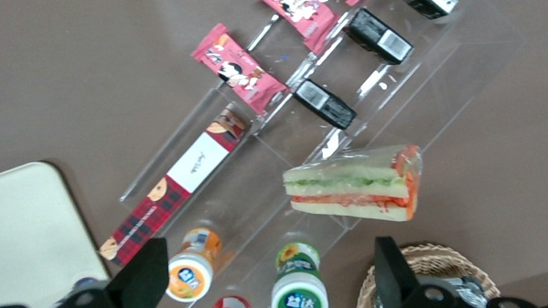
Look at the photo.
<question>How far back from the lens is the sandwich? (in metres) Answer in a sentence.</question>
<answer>That's 0.322 m.</answer>
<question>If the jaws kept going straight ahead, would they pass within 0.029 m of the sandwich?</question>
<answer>nope</answer>
